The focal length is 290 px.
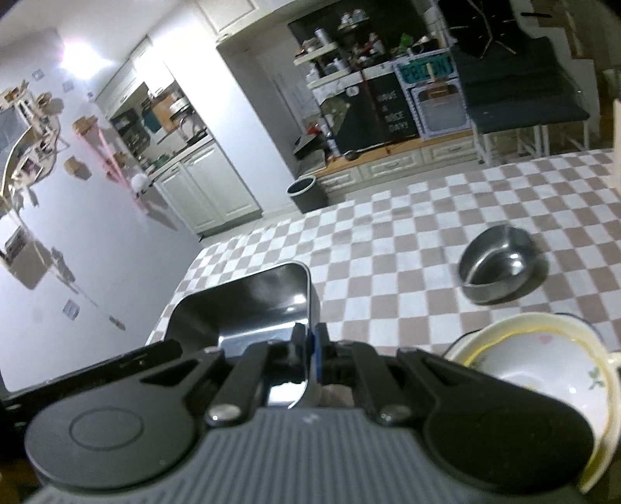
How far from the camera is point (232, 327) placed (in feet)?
0.756

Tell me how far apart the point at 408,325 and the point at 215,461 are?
0.331 m

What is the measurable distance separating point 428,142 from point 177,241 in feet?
5.596

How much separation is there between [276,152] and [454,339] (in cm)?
207.5

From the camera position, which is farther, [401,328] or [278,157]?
[278,157]

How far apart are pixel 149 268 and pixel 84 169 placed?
50.9 cm

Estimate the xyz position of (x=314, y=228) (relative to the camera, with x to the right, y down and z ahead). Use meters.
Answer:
(0.009, -0.074, 0.602)

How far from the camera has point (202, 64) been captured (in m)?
1.637

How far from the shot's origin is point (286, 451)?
45mm

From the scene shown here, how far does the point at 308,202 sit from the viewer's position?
210.6 centimetres

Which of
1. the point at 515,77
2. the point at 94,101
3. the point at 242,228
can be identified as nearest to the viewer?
the point at 94,101

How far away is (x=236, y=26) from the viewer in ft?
4.575

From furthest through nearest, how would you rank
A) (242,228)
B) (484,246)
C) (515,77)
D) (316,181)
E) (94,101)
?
1. (242,228)
2. (316,181)
3. (515,77)
4. (94,101)
5. (484,246)

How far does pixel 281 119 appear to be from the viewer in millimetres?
2179

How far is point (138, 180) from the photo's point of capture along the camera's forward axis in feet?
3.365

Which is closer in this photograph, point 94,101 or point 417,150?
point 94,101

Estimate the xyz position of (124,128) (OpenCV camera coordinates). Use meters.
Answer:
(-2.092, -1.528, 2.511)

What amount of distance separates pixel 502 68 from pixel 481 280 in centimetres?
178.1

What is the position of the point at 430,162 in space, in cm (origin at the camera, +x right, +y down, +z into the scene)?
(86.8, -73.3, 188.3)

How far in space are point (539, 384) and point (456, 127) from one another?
196.2 centimetres

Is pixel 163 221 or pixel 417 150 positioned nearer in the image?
pixel 163 221

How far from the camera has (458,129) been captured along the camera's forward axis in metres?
1.651

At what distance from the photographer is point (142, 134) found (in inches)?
106.35
